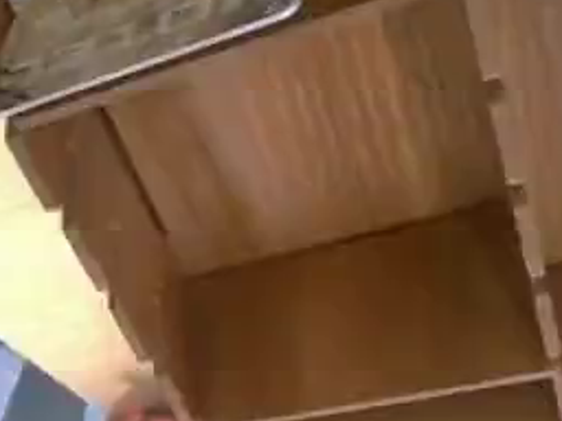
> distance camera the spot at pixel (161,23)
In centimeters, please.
15.1 cm.
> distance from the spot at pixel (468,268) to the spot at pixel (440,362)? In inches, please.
Roughly 1.1 in.
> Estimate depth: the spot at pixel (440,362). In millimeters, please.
Estimated at 254 mm.
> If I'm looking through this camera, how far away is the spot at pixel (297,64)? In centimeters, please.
It's roughly 25.1 cm from the lens.
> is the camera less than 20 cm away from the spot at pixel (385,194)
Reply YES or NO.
NO
